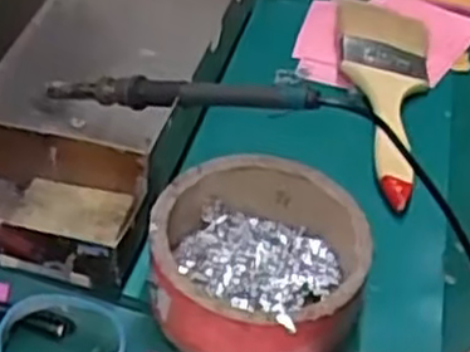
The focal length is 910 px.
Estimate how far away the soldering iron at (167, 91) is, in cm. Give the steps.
Edge pixels: (46, 91), (318, 93)
Physical size parallel to the image plane ≈ 17.3 cm
Size in pixels = √((318 - 46)² + (93 - 91)²) = 272 px
Depth = focal length · physical size / size in pixels = 910 · 17.3 / 272 = 57.9 cm
